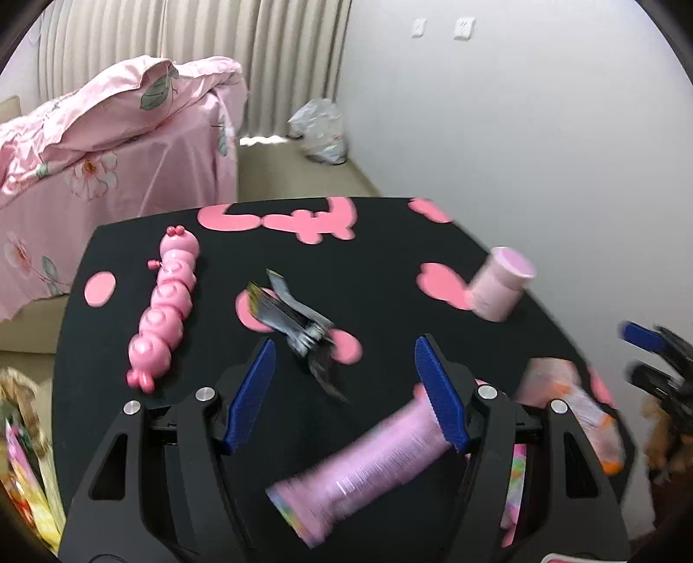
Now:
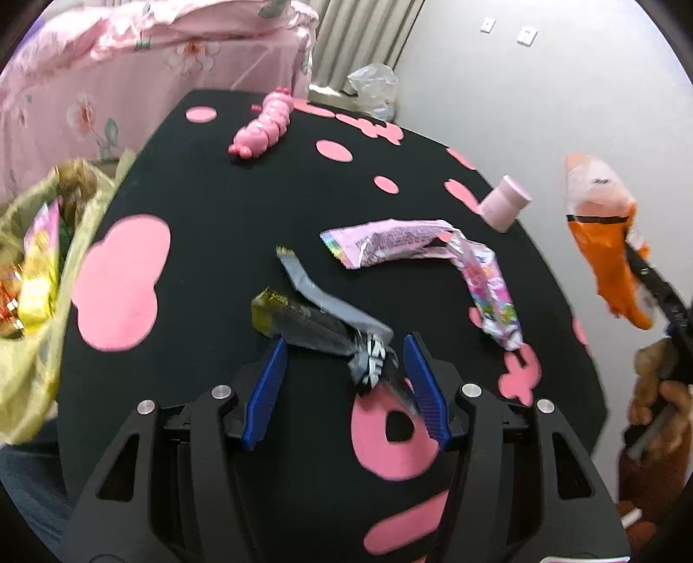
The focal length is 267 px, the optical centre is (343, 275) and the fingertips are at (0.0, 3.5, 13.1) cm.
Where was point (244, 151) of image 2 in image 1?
[144, 381]
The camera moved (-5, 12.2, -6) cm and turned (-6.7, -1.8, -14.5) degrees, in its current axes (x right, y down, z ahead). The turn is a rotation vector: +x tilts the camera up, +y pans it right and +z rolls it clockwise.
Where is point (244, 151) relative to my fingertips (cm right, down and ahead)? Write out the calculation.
Same point in image 1: (144, 381)
Lens distortion: too large to triangulate
Estimated depth ≈ 19.3 cm
Right of the camera ≈ -8.2 cm
Down from the camera ≈ -10.3 cm
From the fingertips = (right, down, depth) - fingertips = (-8.2, -10.3, 19.3) - (0.0, 3.5, 13.1) = (-8.2, -13.8, 6.2) cm
Between the fingers? no
